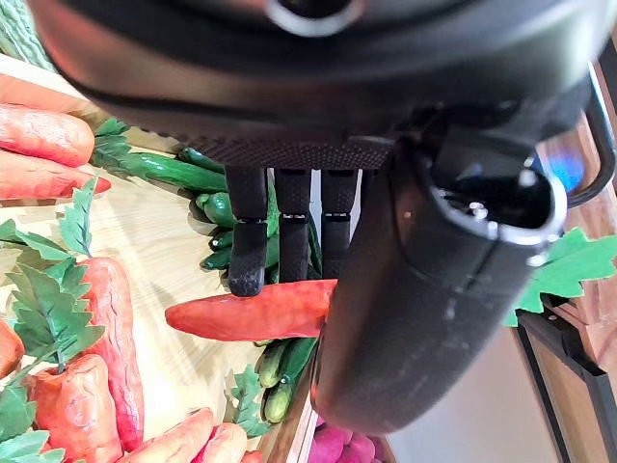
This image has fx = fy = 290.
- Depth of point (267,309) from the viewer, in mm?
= 134
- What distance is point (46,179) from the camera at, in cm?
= 20.5
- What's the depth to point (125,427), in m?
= 0.189
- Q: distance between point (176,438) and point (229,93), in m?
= 0.253
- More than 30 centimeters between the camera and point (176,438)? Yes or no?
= No.
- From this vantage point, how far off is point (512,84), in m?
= 0.042
